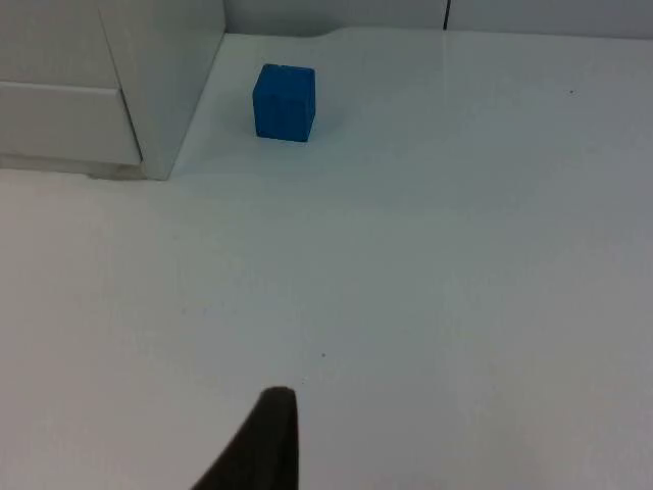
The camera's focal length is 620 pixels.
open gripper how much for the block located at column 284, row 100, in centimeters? The block located at column 284, row 100: about 5.8 cm.
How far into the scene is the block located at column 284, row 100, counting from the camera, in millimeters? 570 mm.
